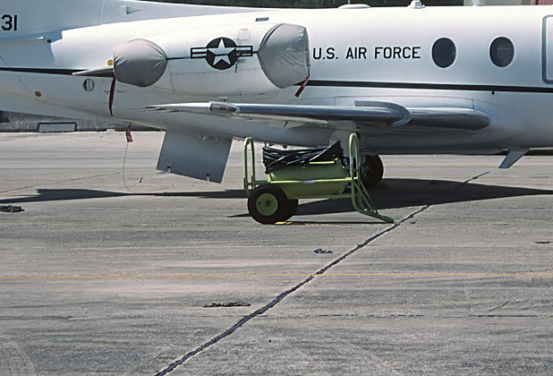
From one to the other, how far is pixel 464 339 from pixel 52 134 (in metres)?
33.2

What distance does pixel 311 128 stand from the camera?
17.9 metres

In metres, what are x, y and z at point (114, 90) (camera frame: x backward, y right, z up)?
(-18.98, -2.41, 1.46)

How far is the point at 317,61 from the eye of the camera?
1859 centimetres

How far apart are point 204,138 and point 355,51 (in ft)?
8.39

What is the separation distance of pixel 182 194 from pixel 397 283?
377 inches

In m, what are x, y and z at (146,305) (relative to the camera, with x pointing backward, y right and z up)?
(-9.87, -1.00, -0.90)

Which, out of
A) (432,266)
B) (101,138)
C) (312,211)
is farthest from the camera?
(101,138)

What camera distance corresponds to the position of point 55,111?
1965cm

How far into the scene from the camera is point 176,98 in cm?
1888

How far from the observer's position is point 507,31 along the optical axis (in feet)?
59.2

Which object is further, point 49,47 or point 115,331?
point 49,47

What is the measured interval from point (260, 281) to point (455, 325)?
258 cm

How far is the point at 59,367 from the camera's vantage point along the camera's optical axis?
7.79 m

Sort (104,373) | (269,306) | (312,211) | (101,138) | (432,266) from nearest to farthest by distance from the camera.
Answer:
(104,373) < (269,306) < (432,266) < (312,211) < (101,138)

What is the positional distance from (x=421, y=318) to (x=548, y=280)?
6.31 ft

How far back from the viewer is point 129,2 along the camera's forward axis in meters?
20.0

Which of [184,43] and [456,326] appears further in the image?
[184,43]

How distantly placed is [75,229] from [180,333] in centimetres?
672

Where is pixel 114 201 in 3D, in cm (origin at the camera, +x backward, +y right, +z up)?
(-1865, -235, -19)

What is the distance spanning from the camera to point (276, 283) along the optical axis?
35.3ft

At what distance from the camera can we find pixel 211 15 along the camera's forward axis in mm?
19505
